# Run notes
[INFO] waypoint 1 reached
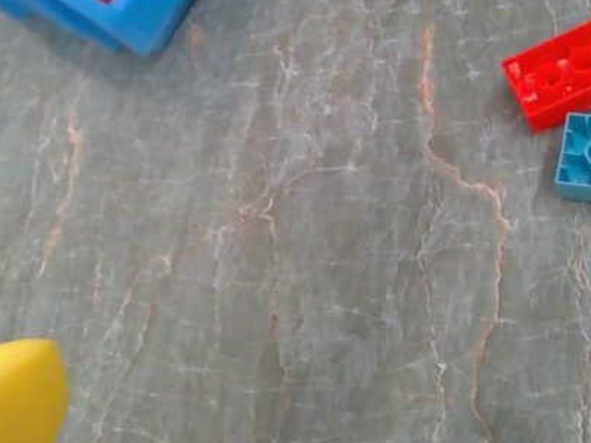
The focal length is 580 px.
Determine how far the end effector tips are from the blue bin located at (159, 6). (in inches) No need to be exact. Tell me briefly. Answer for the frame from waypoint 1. About 13 in straight-line.
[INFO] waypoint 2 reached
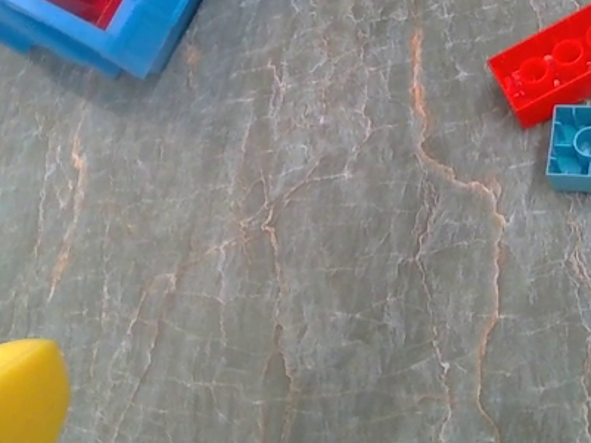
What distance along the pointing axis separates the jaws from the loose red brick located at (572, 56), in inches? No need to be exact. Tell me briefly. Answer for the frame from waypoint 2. Around 7 in to go.
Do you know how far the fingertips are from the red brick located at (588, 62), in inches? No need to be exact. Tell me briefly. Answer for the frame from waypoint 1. roughly 8 in
